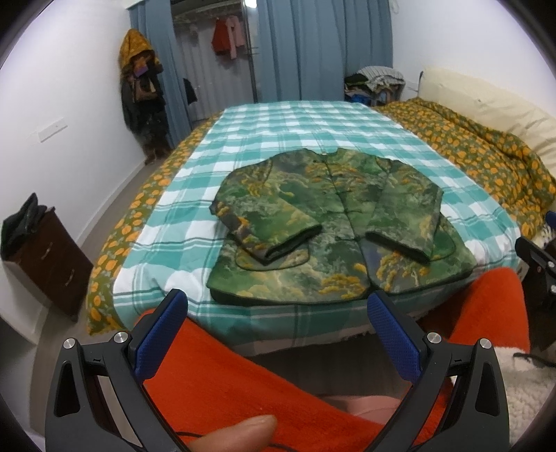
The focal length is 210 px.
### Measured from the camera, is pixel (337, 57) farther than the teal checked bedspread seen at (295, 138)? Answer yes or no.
yes

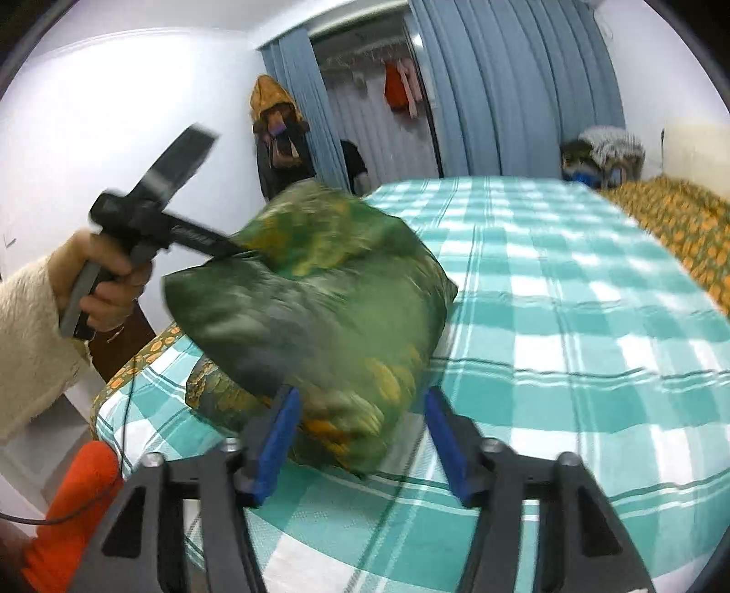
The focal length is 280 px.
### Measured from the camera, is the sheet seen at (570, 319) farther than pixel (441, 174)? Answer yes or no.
no

